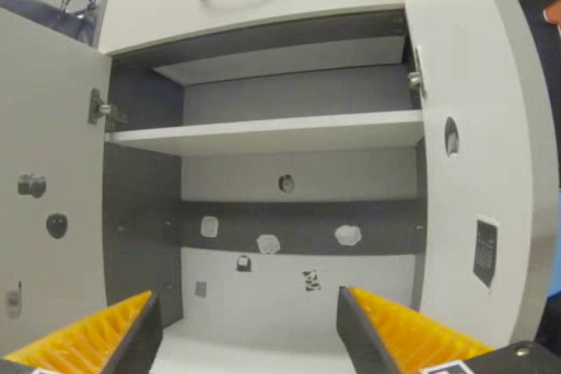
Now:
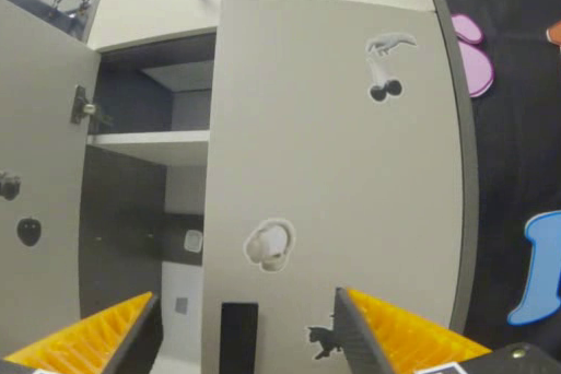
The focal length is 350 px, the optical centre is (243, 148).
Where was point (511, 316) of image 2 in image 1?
hidden
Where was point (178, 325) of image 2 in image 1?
[198, 308]
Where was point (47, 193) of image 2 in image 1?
[71, 189]
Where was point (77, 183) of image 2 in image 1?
[98, 178]
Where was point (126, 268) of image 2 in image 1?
[147, 255]
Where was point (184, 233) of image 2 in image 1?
[200, 219]
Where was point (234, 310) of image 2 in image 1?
moved
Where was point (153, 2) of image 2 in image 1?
[157, 6]
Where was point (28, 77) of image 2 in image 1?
[47, 84]
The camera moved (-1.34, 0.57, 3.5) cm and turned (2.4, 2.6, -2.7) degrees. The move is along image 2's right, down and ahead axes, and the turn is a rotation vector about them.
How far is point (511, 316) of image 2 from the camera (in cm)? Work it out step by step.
Same point in image 1: hidden, so can't triangulate
Estimated depth: about 55.5 cm
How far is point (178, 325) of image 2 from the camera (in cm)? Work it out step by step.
Same point in image 1: (198, 308)
Lens distortion: too large to triangulate
Estimated depth: about 69.8 cm
